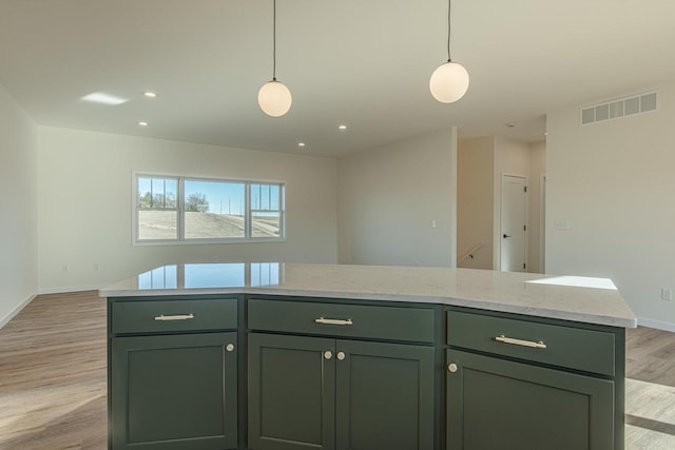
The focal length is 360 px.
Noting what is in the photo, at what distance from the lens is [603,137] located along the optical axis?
455cm

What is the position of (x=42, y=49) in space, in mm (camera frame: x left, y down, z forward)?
(2589, -1547, 3201)

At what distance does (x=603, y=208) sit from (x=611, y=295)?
386 cm

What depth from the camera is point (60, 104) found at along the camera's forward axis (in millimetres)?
4785

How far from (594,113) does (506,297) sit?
4516 millimetres

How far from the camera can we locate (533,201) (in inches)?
291

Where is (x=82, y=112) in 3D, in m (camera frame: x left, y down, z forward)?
(3.57, -1.58, 5.11)

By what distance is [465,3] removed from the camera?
2.54m

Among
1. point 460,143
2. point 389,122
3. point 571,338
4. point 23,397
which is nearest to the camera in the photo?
point 571,338

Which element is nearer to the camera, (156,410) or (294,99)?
(156,410)

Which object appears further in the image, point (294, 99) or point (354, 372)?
point (294, 99)

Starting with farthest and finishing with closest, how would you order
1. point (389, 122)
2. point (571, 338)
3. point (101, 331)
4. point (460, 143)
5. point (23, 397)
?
point (460, 143)
point (389, 122)
point (101, 331)
point (23, 397)
point (571, 338)

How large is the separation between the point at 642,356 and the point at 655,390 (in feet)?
2.65

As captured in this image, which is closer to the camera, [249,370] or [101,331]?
[249,370]

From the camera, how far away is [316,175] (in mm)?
8695

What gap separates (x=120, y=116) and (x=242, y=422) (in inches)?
204

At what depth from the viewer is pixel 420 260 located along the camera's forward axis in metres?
6.48

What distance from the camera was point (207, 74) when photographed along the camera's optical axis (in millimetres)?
3770

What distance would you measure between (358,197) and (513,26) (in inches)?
217

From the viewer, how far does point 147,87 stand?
4.15 metres

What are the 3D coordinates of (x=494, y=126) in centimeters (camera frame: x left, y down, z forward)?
(-258, -161, 600)

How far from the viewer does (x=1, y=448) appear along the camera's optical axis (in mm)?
1930

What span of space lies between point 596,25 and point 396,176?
435 cm
